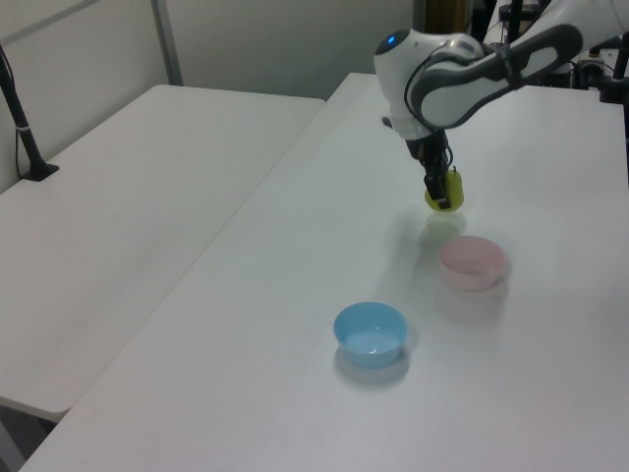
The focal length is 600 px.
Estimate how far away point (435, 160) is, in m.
1.134
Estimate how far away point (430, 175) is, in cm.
112.4
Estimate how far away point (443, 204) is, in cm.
117.8
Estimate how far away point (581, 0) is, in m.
0.833
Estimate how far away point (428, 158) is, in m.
1.122
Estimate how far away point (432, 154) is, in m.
1.116
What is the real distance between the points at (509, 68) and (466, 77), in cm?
6.3
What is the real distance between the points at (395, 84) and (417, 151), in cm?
15.0
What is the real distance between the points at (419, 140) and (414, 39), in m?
0.193
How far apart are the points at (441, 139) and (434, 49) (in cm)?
17.8
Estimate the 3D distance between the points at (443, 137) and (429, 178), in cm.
8.0
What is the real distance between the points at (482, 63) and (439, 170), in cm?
28.7
